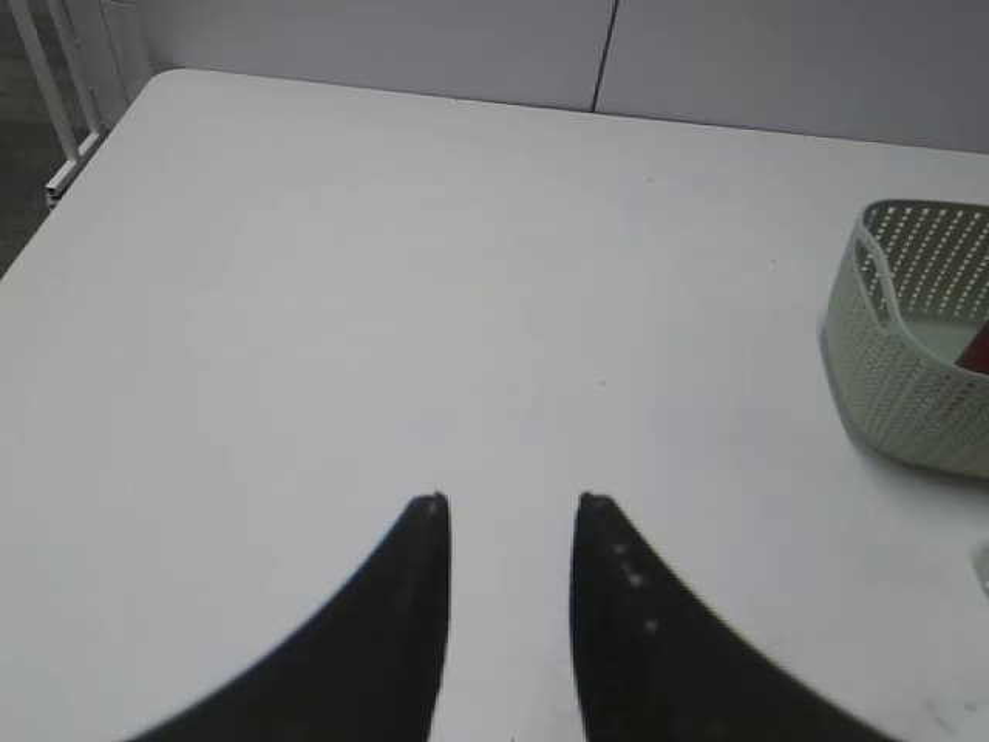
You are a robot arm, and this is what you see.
Relative to my fingers, the basket at x=889, y=388 is on my right.
From the fingertips, the distance to the red can at x=974, y=350 comes to 369 millimetres.
Seen from the camera, the basket at x=889, y=388 lies at a depth of 367 millimetres.
